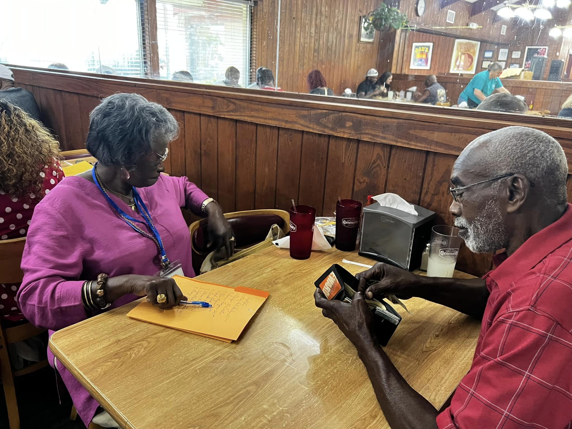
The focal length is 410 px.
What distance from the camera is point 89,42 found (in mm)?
3875

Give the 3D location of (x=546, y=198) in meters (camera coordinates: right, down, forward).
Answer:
(0.55, -0.03, 0.87)

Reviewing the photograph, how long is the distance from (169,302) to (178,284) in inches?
5.8

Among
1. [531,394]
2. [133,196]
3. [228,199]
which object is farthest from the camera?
[228,199]

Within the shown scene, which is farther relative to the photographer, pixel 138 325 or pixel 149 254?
pixel 149 254

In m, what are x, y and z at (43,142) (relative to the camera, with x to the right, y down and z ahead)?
(-1.05, -0.31, 1.77)

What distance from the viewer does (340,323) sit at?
3.47ft

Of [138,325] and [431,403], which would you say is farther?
[138,325]

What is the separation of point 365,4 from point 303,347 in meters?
2.66

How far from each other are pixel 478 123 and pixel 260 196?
123cm

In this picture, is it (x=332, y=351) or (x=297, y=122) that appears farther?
(x=297, y=122)

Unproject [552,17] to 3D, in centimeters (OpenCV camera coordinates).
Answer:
(103, -76, 158)

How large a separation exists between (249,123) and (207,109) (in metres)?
0.34

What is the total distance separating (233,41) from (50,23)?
237 centimetres

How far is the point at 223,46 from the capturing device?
11.1 ft

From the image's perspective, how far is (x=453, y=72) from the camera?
2373 mm

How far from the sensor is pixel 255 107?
2.14 metres

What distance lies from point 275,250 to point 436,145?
2.40 ft

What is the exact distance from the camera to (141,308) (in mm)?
1169

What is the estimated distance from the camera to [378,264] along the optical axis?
4.10 ft

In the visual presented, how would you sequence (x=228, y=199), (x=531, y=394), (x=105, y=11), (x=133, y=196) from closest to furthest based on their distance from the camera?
(x=531, y=394)
(x=133, y=196)
(x=228, y=199)
(x=105, y=11)

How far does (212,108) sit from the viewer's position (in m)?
2.37

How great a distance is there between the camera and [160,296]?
1155 mm
